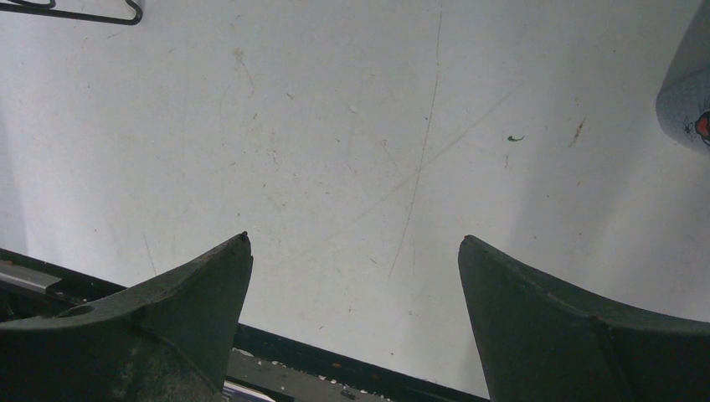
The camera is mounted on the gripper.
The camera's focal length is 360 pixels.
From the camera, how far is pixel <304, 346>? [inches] approximately 15.2 inches
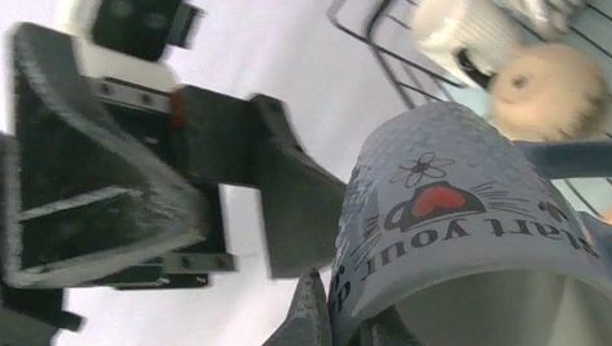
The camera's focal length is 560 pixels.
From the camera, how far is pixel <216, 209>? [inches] approximately 11.0 inches
